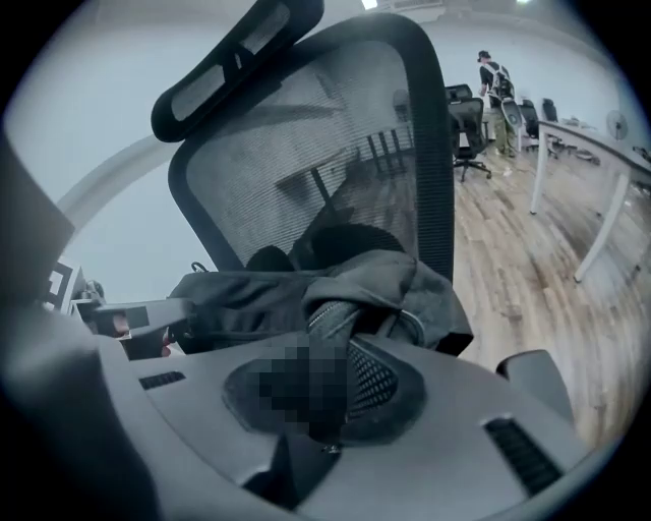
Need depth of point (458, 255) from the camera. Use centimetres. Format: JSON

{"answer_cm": 82.7}

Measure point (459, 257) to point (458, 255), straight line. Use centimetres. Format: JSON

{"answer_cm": 1.9}

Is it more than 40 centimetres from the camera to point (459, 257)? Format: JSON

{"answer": true}

